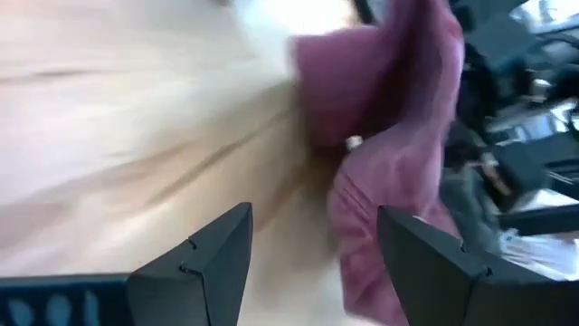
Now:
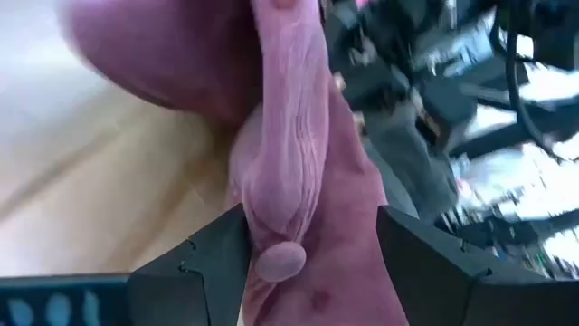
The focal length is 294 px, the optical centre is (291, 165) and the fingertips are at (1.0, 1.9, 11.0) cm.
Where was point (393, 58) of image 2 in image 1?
[473, 122]
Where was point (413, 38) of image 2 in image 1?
[496, 108]
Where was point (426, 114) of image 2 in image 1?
[498, 174]
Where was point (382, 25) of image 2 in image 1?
[470, 91]
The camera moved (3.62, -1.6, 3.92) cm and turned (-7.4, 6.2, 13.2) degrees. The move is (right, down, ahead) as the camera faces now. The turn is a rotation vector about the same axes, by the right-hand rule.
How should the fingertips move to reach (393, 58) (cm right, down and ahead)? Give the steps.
Match in image 1: (473, 122)
Lens distortion: small
With the camera's turn undone = (473, 122) rotated by (7.4, -6.2, -13.2) degrees = (419, 50)
Parallax in x = 419 - 393 = 26 px
Pixels from centre = 419 - 291 = 128 px
Depth = (focal length * move right - pixels from centre * move ahead) / parallax = (294 * 3.62 - 128 * 3.92) / 26 = (1064.28 - 501.76) / 26 = 562.52 / 26 = 21.6 cm
Right of the camera = (x - centre x) * depth / focal length = (393 - 291) * 21.6 / 294 = 7.5 cm
Down from the camera = (y - centre y) * depth / focal length = (58 - 165) * 21.6 / 294 = -7.9 cm
From the fingertips = (right, down, depth) - fingertips = (7.5, -7.9, 21.6) - (1.0, 1.9, 11.0) = (6.5, -9.8, 10.6) cm
Between the fingers? no
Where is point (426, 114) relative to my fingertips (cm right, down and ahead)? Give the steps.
Match in image 1: (498, 174)
Lens distortion: small
With the camera's turn undone = (498, 174) rotated by (7.4, -6.2, -13.2) degrees = (449, 95)
Parallax in x = 449 - 426 = 23 px
Pixels from centre = 449 - 291 = 158 px
Depth = (focal length * move right - pixels from centre * move ahead) / parallax = (294 * 3.62 - 158 * 3.92) / 23 = (1064.28 - 619.36) / 23 = 444.92 / 23 = 19.3 cm
Right of the camera = (x - centre x) * depth / focal length = (426 - 291) * 19.3 / 294 = 8.9 cm
Down from the camera = (y - centre y) * depth / focal length = (114 - 165) * 19.3 / 294 = -3.3 cm
From the fingertips = (right, down, depth) - fingertips = (8.9, -3.3, 19.3) - (1.0, 1.9, 11.0) = (7.9, -5.2, 8.3) cm
Between the fingers? no
